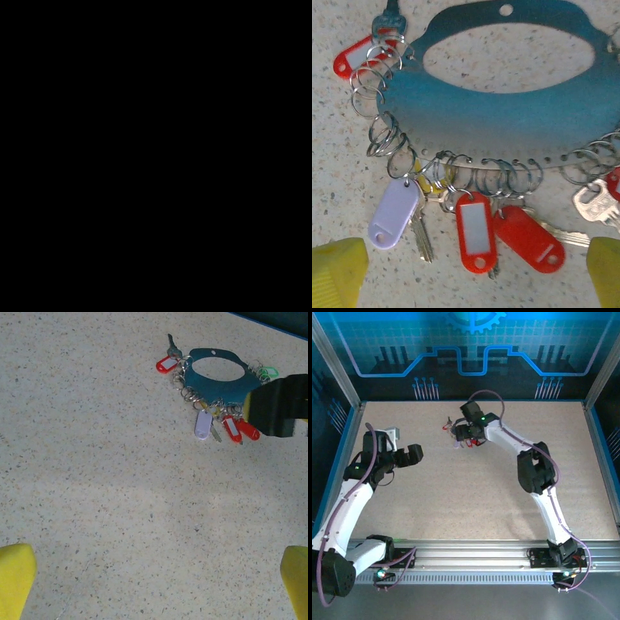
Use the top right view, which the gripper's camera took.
<question>Tell me whether the purple tag at 393,213 is left or right of the end effector.</question>
<answer>left</answer>
<question>Report the distance the purple tag at 393,213 lies ahead of the fingertips along the gripper's heading. Give it in cm.</question>
<answer>6.0</answer>
